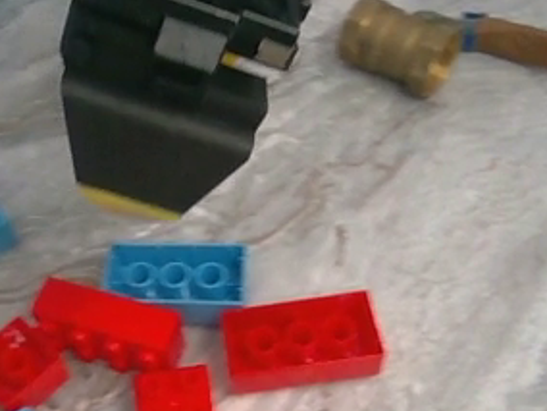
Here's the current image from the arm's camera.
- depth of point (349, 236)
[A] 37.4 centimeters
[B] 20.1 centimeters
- [A] 37.4 centimeters
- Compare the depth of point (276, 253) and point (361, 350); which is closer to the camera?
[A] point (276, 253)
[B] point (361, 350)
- [B] point (361, 350)
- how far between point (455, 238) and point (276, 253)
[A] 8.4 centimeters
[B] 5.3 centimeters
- [A] 8.4 centimeters
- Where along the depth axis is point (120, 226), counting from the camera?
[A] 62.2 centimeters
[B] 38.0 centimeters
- [B] 38.0 centimeters
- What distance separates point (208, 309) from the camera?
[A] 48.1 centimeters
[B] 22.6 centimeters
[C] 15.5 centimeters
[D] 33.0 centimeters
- [D] 33.0 centimeters
